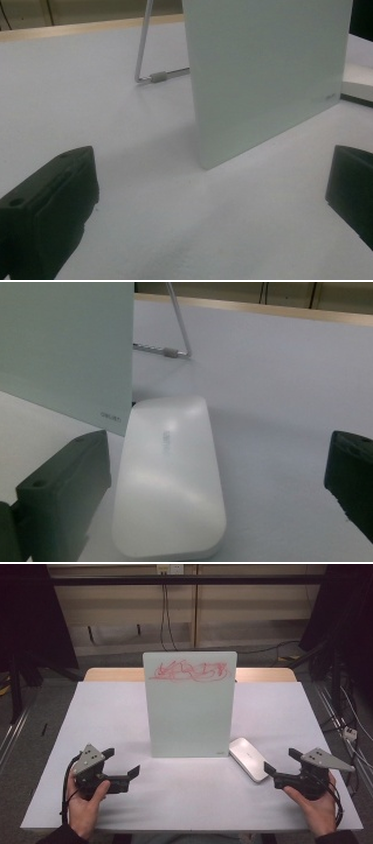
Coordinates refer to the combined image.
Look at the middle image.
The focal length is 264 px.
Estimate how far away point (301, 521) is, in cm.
15.4
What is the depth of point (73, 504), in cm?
6.8
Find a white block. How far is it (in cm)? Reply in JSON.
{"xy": [171, 481], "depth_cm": 15.6}
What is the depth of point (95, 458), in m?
0.08
